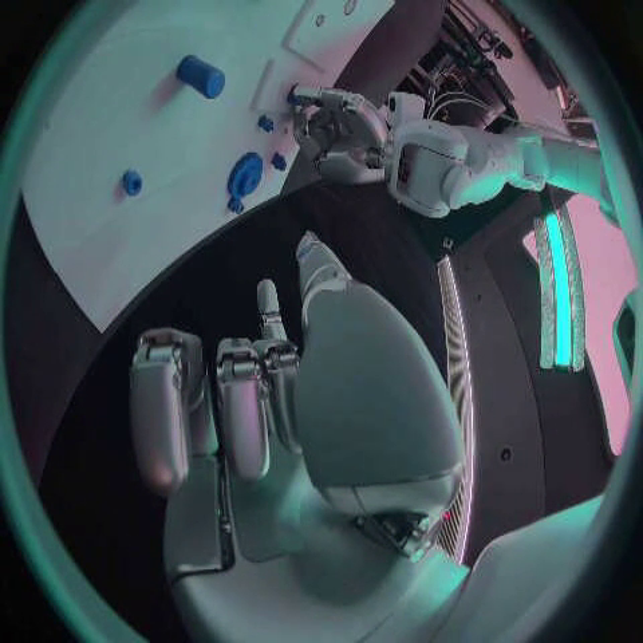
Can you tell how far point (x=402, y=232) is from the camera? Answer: Point (x=402, y=232) sits 1.77 m from the camera.
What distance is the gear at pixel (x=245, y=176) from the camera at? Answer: The distance from the camera to the gear at pixel (x=245, y=176) is 0.21 m.
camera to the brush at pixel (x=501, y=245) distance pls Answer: I can't spot any brush.
